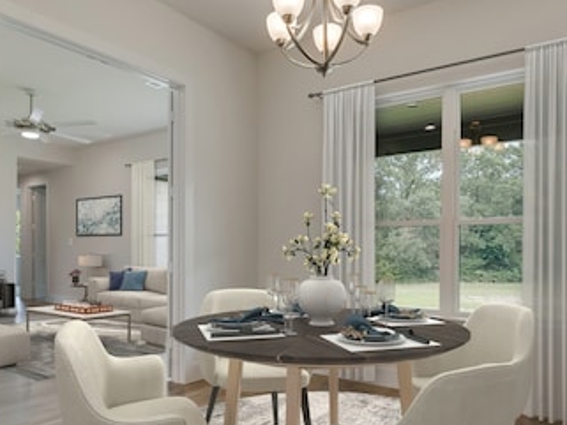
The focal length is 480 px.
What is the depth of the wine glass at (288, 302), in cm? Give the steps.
Edges: (288, 278), (290, 333)
Physical size ≈ 24.2 cm
Size in the image = √((290 − 288)² + (333 − 278)²) = 55 px
Distance from the camera = focal length × physical size / size in the image = 480 × 24.2 / 55 = 211.2 cm
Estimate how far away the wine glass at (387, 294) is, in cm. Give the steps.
Edges: (387, 276), (386, 313)
Physical size ≈ 16.9 cm
Size in the image = √((387 − 386)² + (313 − 276)²) = 37 px
Distance from the camera = focal length × physical size / size in the image = 480 × 16.9 / 37 = 219.2 cm
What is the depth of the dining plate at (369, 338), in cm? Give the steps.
Edges: (342, 338), (404, 339)
Physical size ≈ 20.9 cm
Size in the image = √((404 − 342)² + (339 − 338)²) = 62 px
Distance from the camera = focal length × physical size / size in the image = 480 × 20.9 / 62 = 161.8 cm
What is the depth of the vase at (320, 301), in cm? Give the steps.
Edges: (296, 299), (349, 299)
Physical size ≈ 21.7 cm
Size in the image = 349 − 296 = 53 px
Distance from the camera = focal length × physical size / size in the image = 480 × 21.7 / 53 = 196.5 cm
